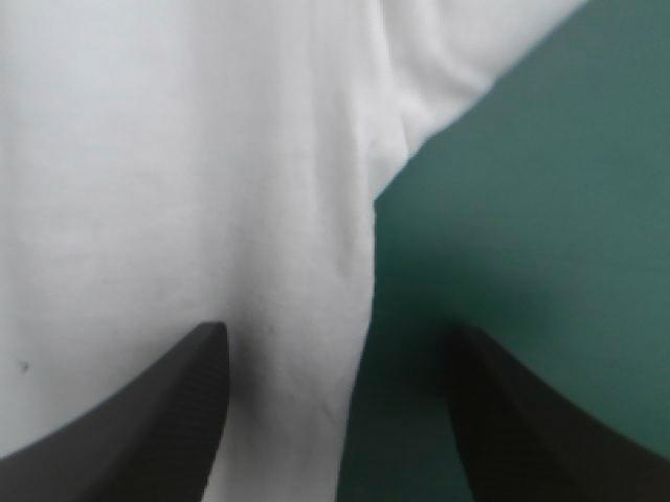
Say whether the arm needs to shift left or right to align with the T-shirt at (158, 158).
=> Left
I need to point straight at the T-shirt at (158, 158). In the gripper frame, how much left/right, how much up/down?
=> Left by 41 mm; up by 47 mm
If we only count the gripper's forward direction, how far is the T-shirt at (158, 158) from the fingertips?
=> About 11 mm
